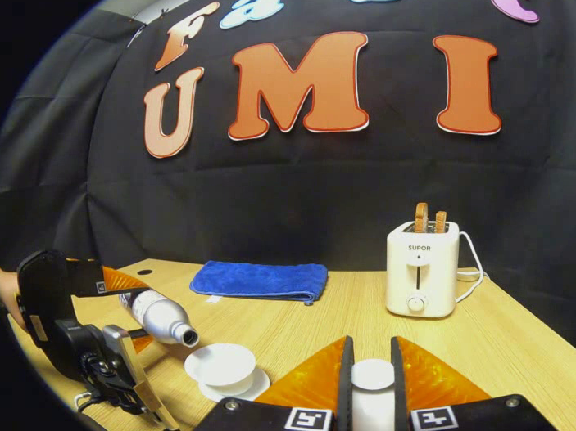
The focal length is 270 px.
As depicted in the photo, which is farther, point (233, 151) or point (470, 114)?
point (233, 151)

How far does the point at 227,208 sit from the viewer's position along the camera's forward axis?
2.326 feet

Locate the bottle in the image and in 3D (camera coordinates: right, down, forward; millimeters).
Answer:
(157, 314), at (-165, 124, 261)

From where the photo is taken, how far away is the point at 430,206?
51.8 cm

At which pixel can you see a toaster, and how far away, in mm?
(422, 271), 348 mm

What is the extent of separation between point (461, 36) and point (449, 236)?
1.781ft

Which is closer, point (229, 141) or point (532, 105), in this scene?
point (532, 105)

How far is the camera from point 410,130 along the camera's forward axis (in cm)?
49.0

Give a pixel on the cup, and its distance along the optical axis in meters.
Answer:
(222, 365), 0.229 meters

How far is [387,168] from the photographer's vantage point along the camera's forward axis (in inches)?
21.04

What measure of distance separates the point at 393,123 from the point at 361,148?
9.5 centimetres

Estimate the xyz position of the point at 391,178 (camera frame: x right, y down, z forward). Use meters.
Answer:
(0.224, -0.095, 0.537)

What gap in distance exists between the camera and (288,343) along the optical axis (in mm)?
355

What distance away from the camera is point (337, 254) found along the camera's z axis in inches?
24.95

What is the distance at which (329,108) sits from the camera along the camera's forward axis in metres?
0.544

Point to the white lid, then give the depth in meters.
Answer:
(372,386), 0.091 meters

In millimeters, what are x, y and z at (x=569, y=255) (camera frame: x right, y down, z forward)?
(649, 106, 333)

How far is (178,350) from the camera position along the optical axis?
334 mm

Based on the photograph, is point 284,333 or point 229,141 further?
point 229,141

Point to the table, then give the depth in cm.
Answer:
[538,365], 14.5 cm

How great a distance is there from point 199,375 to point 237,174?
1.809 ft

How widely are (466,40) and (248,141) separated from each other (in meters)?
0.606

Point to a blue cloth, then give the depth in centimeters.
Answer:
(260, 281), 60.2 centimeters
